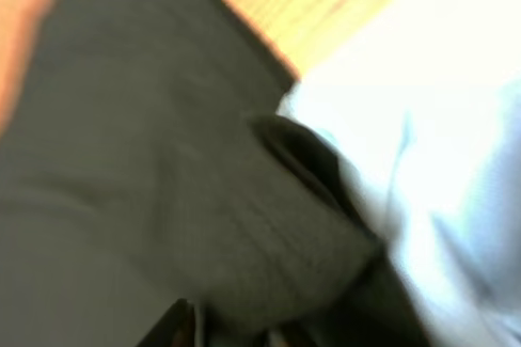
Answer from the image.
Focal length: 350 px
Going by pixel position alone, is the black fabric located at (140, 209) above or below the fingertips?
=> Above
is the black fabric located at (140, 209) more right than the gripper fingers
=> No
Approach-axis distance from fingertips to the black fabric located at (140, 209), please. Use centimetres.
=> 9.2
